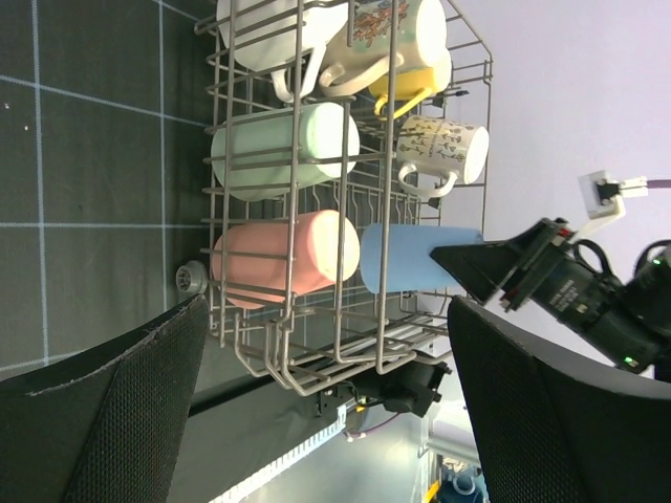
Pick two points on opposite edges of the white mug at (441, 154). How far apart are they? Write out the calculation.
Actual size ≈ 11.7 cm
Opposite edges: (433, 197), (448, 120)
Apparent size = √((448 - 433)² + (197 - 120)²) = 78 px
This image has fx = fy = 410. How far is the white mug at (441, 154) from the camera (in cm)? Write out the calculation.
Depth = focal length · actual size / apparent size = 410 · 11.7 / 78 = 61.5 cm
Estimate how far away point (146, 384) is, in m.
0.097
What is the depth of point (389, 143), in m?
0.279
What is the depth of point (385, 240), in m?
0.287
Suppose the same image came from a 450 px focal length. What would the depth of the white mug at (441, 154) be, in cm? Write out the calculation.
Depth = focal length · actual size / apparent size = 450 · 11.7 / 78 = 67.5 cm
